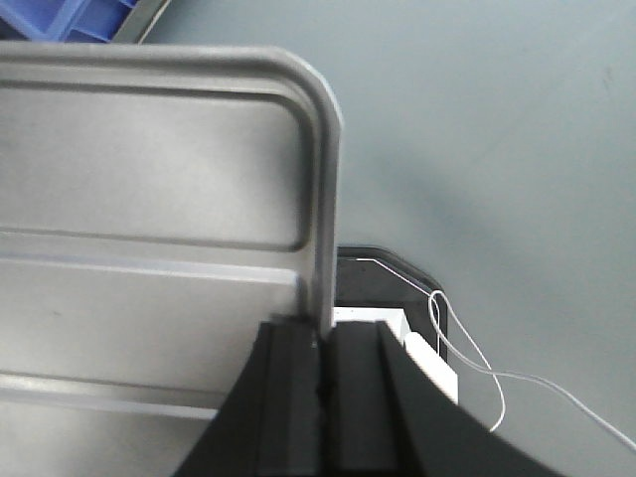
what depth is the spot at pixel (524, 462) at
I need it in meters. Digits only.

0.067

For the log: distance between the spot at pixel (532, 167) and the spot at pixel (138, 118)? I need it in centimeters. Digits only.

88.8

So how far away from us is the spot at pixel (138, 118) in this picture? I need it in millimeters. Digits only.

115

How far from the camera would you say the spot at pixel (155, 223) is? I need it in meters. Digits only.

0.121

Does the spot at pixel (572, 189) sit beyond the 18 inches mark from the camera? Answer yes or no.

yes

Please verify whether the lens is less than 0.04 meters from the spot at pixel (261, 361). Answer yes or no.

no

